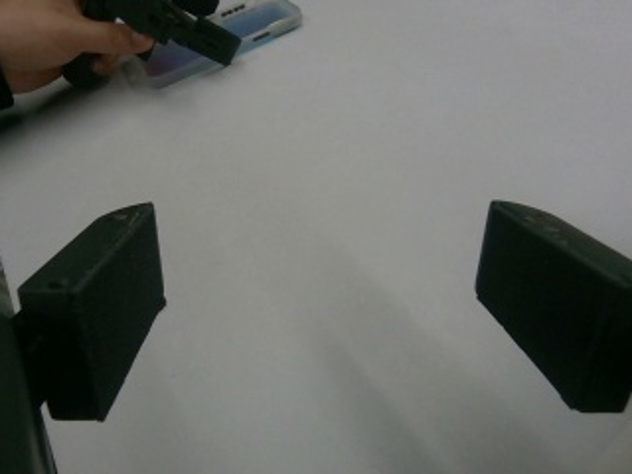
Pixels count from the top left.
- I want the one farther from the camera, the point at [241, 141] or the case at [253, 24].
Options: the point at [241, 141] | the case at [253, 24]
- the case at [253, 24]
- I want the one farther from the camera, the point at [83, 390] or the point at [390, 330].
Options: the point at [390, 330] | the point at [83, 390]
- the point at [390, 330]
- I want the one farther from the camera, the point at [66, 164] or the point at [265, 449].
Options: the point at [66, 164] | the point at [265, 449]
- the point at [66, 164]
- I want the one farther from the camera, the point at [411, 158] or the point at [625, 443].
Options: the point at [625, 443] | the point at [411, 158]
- the point at [411, 158]
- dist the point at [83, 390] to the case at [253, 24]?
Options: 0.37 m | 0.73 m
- 0.37 m
